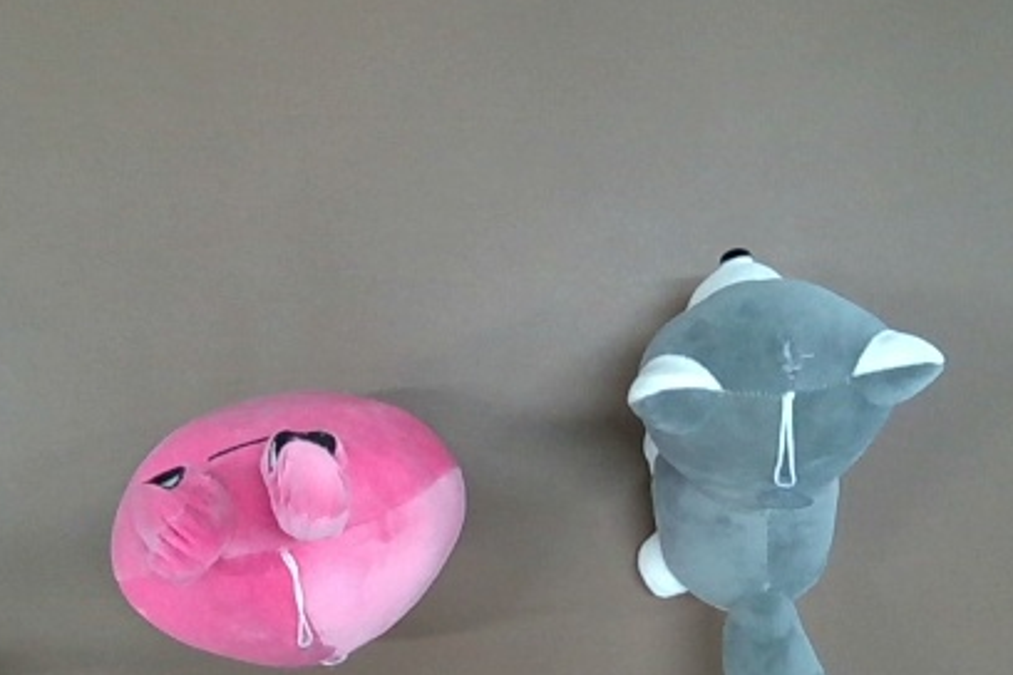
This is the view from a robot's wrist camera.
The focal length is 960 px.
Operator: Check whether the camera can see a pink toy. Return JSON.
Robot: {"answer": true}
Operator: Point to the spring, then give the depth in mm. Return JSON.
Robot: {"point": null, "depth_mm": null}
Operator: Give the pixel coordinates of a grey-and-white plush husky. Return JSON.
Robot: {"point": [778, 485]}
